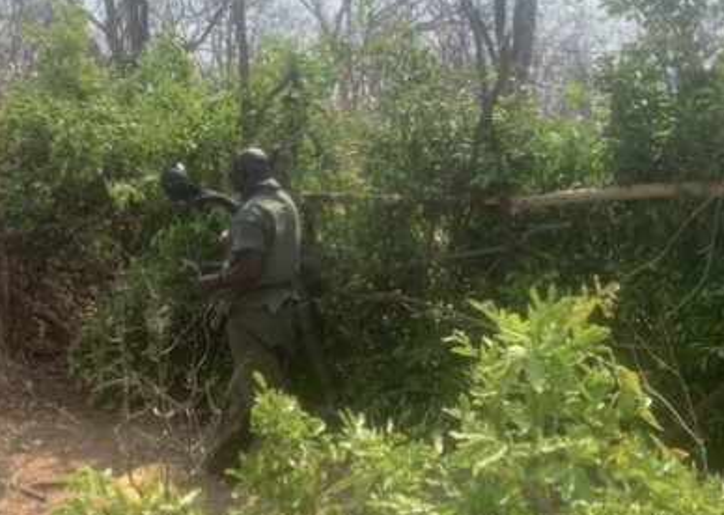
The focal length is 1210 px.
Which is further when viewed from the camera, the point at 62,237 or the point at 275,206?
the point at 62,237

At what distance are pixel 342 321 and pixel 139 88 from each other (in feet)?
7.92

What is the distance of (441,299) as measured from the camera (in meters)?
6.60

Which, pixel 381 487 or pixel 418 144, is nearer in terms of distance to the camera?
pixel 381 487

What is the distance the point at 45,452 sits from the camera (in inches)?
282

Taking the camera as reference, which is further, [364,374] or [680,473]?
[364,374]

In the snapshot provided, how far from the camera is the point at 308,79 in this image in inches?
288

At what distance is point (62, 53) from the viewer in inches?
336

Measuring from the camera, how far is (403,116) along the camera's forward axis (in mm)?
6582

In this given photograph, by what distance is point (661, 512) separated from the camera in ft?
8.68

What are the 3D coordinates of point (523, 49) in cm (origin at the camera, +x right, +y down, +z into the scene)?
(208, -267, 1568)

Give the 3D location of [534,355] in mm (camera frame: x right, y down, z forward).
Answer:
(371, 210, 2582)

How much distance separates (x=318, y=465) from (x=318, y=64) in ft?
14.3

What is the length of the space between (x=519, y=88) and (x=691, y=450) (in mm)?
2166

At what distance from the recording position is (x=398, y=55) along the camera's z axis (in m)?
6.64

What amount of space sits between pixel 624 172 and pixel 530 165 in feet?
2.11

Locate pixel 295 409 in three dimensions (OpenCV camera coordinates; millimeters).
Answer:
(-186, 427, 3393)

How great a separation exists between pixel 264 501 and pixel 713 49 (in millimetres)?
3063

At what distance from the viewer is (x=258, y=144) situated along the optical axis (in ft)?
23.9

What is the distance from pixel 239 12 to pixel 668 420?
3743 mm

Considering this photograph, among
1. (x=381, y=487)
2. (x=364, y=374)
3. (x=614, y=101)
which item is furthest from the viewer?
(x=364, y=374)

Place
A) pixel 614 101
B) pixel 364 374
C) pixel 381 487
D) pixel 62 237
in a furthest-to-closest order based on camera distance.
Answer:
pixel 62 237
pixel 364 374
pixel 614 101
pixel 381 487

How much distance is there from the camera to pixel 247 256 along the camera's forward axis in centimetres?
617
